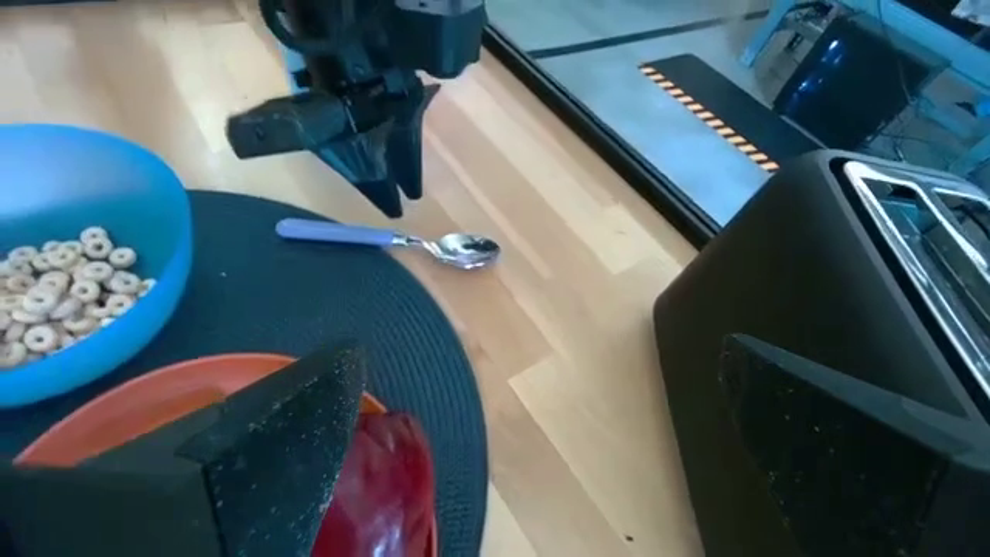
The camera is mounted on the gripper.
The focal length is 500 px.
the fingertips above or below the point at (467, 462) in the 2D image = Above
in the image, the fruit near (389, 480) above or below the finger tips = Below
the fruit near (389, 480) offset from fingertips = Left 5.5 cm / down 10.1 cm / forward 7.6 cm
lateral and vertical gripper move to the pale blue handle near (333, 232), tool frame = Left 12.8 cm / down 4.3 cm
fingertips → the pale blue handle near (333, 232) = 29.3 cm
